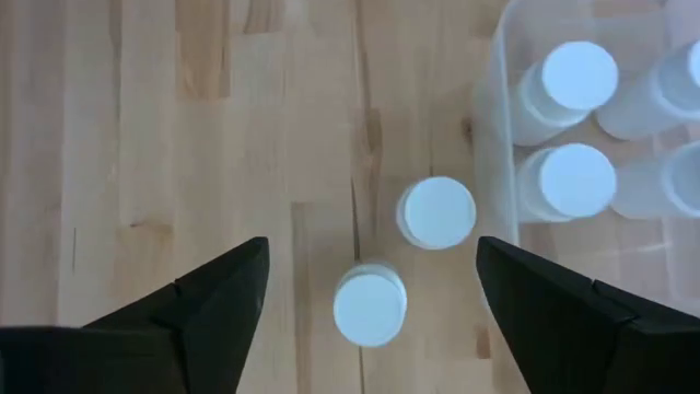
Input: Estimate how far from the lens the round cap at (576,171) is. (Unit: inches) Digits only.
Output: 6.7
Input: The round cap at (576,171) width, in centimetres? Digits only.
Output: 3.6
